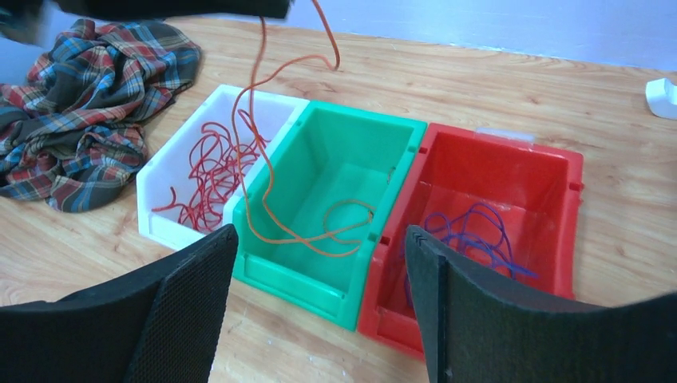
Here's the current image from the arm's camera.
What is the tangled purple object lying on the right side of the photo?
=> It is a tangle of purple string or cord.
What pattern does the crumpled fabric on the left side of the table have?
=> Plaid
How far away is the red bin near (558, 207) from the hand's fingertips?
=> 19.4cm
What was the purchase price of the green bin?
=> The photo cannot show that.
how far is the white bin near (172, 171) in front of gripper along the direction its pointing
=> 15.9cm
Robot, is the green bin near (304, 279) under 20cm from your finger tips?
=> yes
